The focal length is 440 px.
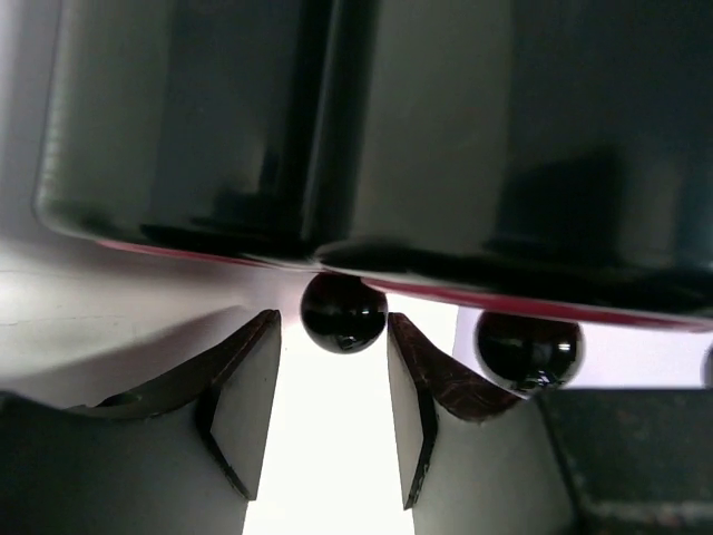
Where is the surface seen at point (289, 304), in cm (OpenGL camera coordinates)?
(-2.5, -1.4, -18.4)

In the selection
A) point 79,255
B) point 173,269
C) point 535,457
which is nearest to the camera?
point 535,457

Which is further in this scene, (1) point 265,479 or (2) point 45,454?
(1) point 265,479

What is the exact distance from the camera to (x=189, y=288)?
131mm

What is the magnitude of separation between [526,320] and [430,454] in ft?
0.196

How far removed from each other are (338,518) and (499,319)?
0.650 feet

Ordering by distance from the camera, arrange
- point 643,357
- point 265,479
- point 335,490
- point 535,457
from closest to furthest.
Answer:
point 535,457 < point 265,479 < point 335,490 < point 643,357

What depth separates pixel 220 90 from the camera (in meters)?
0.064

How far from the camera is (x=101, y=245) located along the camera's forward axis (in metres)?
0.104

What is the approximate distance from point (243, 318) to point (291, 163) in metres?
0.102

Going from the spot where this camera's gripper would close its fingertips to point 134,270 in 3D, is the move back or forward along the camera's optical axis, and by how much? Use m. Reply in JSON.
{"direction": "back", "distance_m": 0.037}

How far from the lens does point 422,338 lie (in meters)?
0.114

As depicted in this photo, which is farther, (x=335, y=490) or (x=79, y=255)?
(x=335, y=490)

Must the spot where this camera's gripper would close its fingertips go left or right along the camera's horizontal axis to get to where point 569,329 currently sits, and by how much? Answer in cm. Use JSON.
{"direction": "right", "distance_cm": 6.8}

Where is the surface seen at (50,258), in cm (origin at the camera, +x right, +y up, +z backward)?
(-6.4, 0.3, -9.3)

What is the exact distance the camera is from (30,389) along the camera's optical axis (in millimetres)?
92

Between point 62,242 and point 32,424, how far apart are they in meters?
0.067

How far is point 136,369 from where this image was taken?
0.383 ft

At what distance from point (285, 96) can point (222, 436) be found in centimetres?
6.6

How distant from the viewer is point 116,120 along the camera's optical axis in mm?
66

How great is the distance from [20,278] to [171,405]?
0.046 metres

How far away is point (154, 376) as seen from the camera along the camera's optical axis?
4.82 inches

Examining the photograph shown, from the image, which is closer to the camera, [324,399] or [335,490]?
[324,399]

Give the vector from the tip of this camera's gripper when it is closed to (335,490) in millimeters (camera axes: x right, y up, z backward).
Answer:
(-2, -111, -104)

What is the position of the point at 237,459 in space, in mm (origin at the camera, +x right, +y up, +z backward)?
(-25, -43, -100)

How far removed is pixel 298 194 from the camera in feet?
0.213

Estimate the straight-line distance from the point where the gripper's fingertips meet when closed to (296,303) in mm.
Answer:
44
